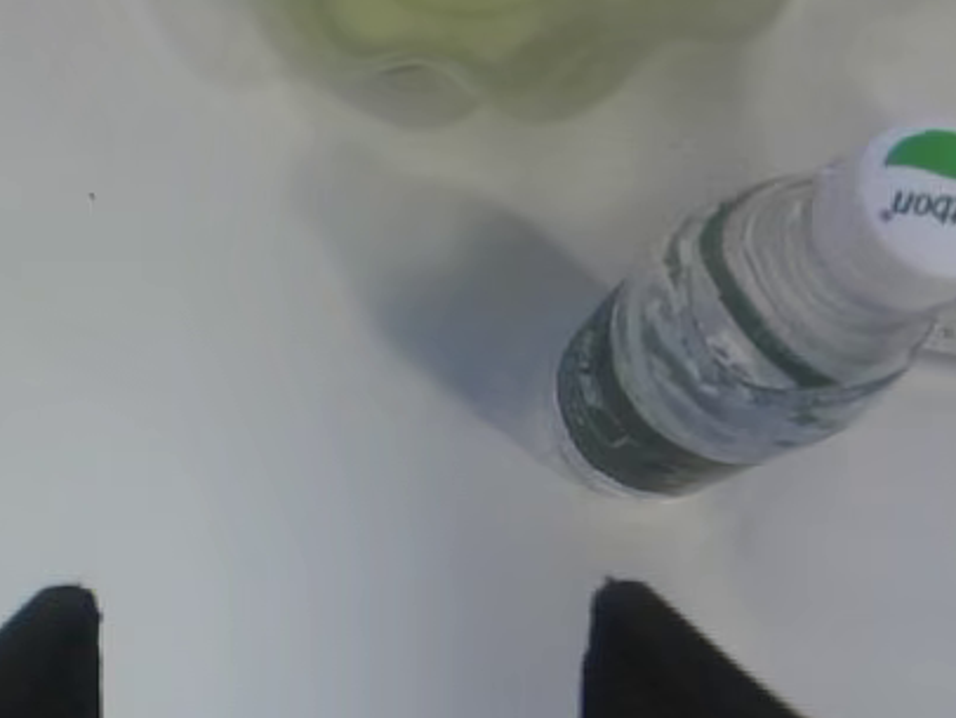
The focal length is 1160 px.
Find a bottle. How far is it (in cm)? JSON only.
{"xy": [789, 300], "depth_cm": 22.8}
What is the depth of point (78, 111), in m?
0.387
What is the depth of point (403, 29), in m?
0.396
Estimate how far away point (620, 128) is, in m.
0.397
